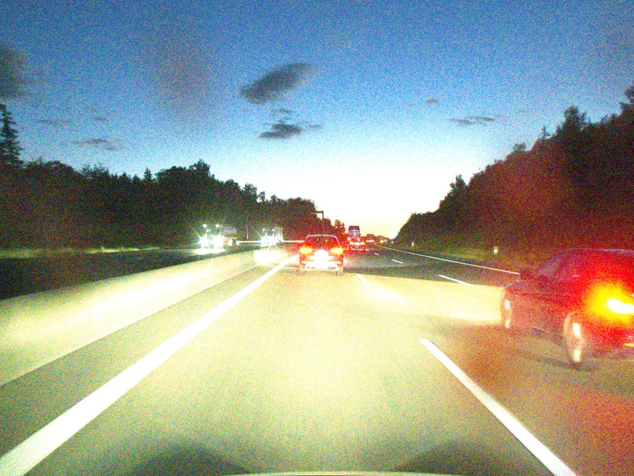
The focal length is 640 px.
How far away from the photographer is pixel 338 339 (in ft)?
32.1

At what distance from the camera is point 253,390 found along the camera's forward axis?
6.48 m

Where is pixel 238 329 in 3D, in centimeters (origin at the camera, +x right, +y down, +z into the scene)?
(-132, 145, 1070)

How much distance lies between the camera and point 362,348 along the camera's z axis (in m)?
8.99

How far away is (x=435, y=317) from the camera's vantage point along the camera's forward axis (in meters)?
12.8

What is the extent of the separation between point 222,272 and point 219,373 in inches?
587

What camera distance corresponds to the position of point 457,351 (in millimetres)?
8858

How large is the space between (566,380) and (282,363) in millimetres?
3291

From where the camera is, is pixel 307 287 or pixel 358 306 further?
pixel 307 287

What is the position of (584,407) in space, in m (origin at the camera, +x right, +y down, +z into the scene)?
(2.49, 1.50, 5.98)

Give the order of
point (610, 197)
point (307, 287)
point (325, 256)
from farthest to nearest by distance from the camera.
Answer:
point (610, 197)
point (325, 256)
point (307, 287)

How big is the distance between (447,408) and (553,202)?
174ft

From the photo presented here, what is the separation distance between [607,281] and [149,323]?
7408 millimetres

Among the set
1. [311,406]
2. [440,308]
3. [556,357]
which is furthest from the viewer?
[440,308]

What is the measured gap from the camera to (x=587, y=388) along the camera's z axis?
6739mm

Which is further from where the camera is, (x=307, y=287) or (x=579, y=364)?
(x=307, y=287)

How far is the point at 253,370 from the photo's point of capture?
7.46m

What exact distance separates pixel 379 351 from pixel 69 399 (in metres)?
4.24

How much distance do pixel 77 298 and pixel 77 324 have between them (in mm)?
337

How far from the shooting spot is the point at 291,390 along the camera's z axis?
6.59 meters

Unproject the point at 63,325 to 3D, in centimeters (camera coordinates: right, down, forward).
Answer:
(-331, 109, 836)

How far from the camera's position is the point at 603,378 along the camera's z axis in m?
7.13

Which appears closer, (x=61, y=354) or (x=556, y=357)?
(x=61, y=354)
